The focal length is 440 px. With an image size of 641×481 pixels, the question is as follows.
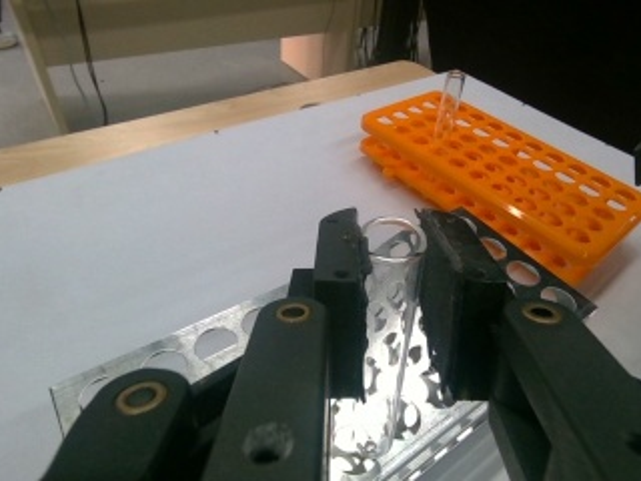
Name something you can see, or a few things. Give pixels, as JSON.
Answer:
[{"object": "clear glass test tube", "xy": [399, 331]}]

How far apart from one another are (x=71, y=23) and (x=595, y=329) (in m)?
1.527

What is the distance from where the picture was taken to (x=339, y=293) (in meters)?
0.078

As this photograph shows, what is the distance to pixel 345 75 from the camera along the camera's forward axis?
2.166 ft

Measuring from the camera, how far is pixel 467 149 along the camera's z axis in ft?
1.267

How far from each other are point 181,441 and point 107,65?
2496 millimetres

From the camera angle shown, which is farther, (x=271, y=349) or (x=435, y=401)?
(x=435, y=401)

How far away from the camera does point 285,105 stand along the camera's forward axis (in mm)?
572

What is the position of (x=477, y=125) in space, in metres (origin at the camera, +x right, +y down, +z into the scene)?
(0.157, -0.115, 0.425)

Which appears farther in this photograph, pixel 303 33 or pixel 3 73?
pixel 3 73

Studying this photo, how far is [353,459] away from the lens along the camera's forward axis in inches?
6.15

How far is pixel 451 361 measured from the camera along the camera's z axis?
0.257 ft

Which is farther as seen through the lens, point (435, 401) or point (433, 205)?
point (433, 205)

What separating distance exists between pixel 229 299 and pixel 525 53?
3.830 feet

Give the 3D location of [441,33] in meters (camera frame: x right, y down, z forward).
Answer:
(0.407, -0.695, 1.430)

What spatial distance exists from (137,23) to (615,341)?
60.50 inches

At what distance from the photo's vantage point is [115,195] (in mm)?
384

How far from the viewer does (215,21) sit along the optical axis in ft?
4.918
